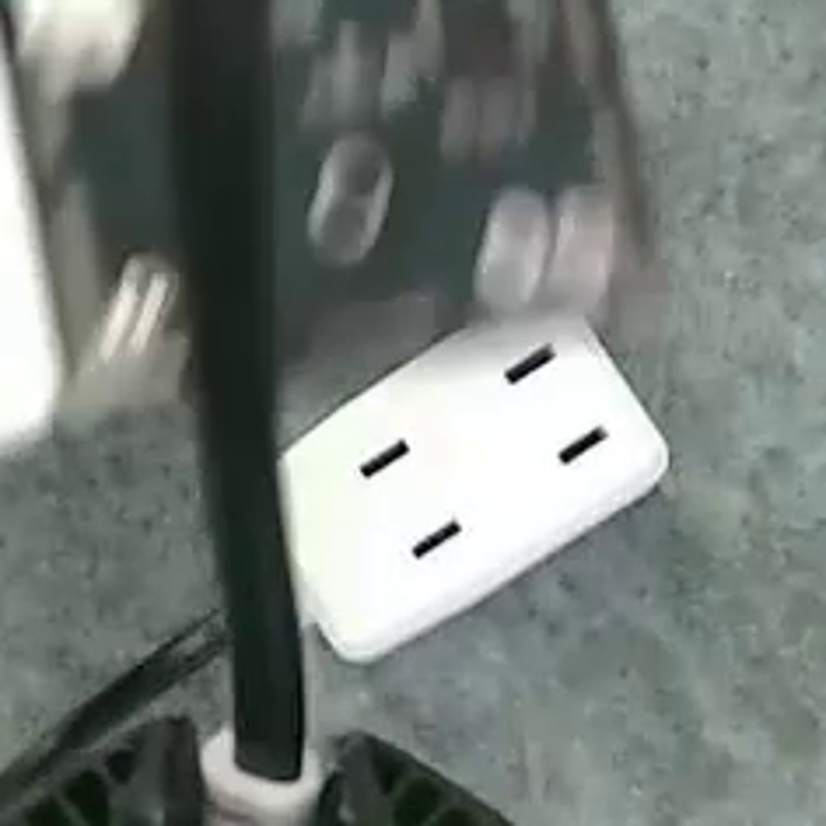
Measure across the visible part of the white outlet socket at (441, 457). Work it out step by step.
Real size ≈ 3.0 cm
Endpoints: (388, 375), (517, 575)
Size in pixels = √((517 − 388)² + (575 − 375)²) = 238 px
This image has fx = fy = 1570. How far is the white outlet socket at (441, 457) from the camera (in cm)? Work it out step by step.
Depth = focal length × real size / size in pixels = 1570 × 3.0 / 238 = 19.8 cm
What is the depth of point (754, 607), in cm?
21.4
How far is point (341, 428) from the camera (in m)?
0.198
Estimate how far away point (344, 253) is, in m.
0.098
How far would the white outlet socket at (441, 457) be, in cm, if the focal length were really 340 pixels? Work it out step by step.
Depth = focal length × real size / size in pixels = 340 × 3.0 / 238 = 4.3 cm
